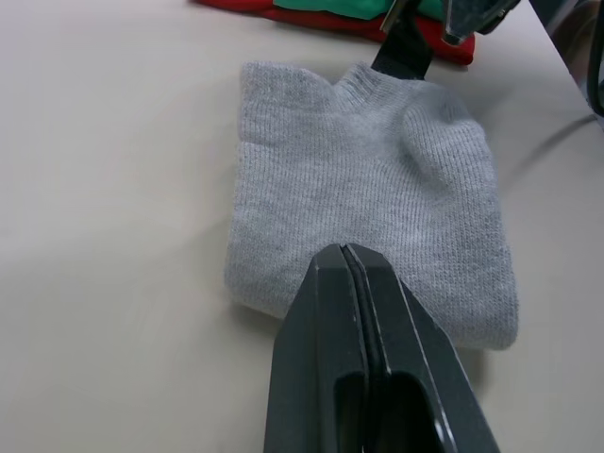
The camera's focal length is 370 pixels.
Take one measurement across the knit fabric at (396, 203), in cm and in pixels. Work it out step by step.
Physical span ~ 7.6 cm
Endpoints: (236, 190), (499, 212)
Span in pixels = sqrt((499 - 236)**2 + (212 - 190)**2) = 264 px
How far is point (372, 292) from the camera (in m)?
0.070
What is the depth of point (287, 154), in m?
0.119
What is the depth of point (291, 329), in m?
0.068
